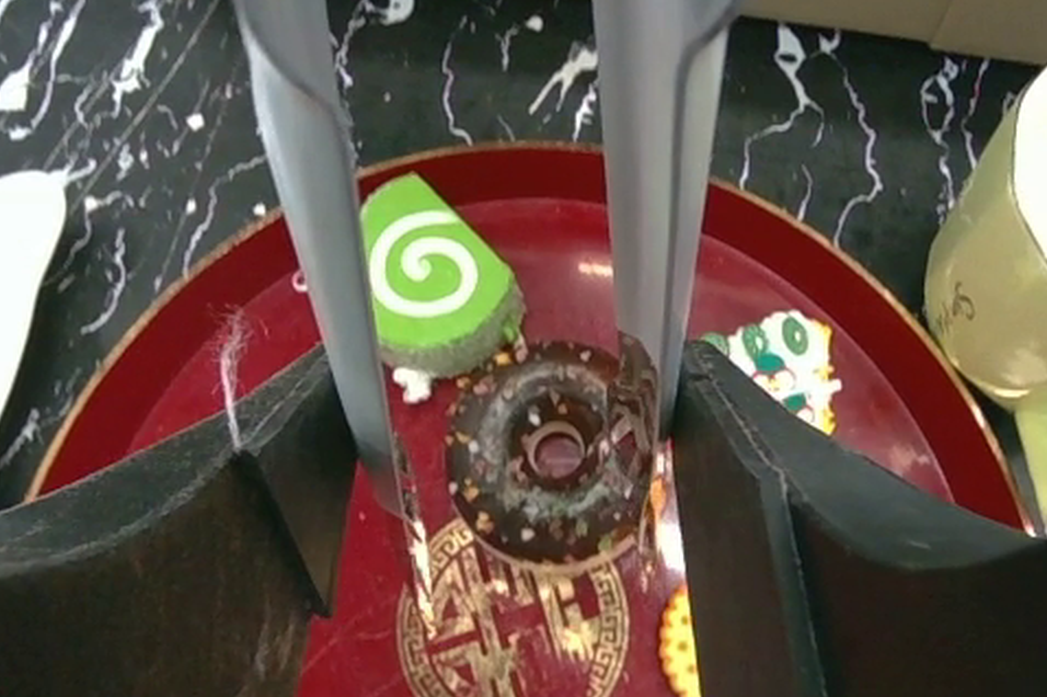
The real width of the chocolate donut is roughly 59 mm.
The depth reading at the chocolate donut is 280 mm.
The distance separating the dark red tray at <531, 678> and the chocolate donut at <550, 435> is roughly 72 mm.
